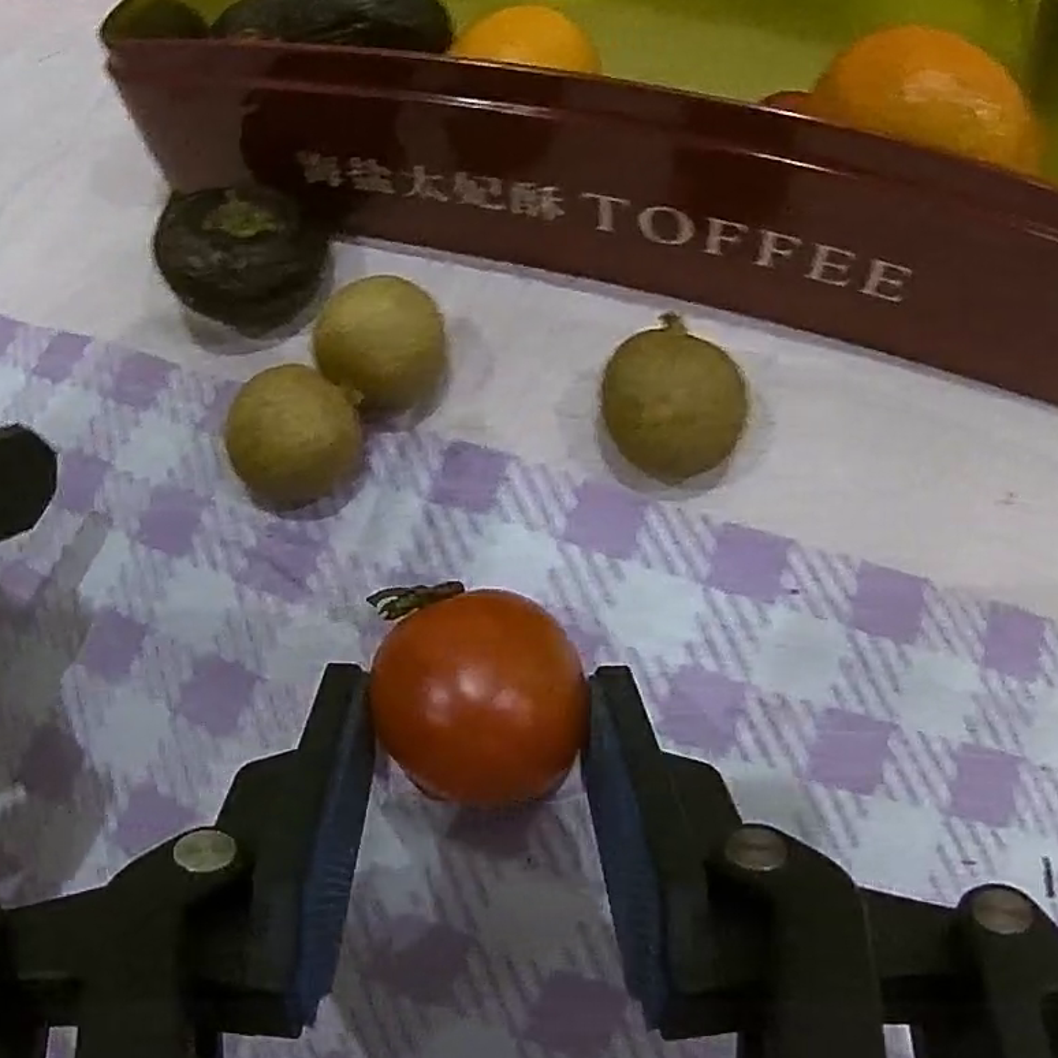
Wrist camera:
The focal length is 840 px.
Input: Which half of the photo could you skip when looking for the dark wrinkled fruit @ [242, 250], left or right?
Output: right
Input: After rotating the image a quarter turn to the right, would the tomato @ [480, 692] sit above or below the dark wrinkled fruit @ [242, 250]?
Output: below
